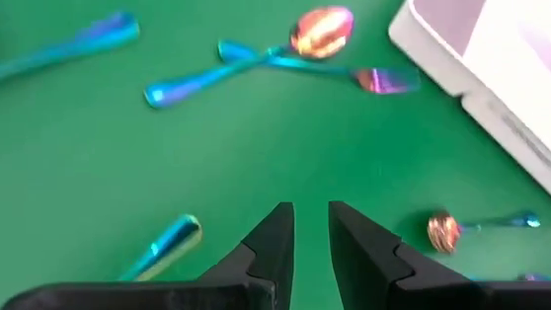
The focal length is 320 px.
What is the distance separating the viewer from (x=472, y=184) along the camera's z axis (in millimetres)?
357

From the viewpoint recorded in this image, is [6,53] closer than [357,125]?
Yes

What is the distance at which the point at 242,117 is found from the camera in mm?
265

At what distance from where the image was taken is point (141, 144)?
229 millimetres

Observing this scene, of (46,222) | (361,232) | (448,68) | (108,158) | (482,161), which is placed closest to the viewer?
(361,232)

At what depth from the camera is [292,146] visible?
0.909 feet

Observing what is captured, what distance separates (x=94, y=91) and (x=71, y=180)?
0.06 m

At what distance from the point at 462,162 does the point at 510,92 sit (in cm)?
15.4

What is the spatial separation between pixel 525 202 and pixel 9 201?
513 mm

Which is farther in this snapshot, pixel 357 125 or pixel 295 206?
pixel 357 125

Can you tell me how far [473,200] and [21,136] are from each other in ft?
1.36

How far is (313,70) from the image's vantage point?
304 millimetres

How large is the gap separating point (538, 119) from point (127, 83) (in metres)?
0.52

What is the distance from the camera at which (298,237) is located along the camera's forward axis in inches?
10.21

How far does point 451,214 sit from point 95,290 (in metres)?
0.37

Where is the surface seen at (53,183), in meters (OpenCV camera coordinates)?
(-0.140, 0.018, 0.203)

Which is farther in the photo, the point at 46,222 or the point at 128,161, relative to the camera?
the point at 128,161

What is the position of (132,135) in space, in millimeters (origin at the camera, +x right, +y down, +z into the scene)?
(-101, -14, 228)

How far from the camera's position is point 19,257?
187mm

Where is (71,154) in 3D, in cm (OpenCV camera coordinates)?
(-13.3, 0.0, 21.1)

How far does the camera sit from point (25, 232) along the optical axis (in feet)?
0.63

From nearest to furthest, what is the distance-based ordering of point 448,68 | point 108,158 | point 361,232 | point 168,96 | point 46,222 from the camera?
point 361,232
point 46,222
point 108,158
point 168,96
point 448,68

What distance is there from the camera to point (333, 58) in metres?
0.32
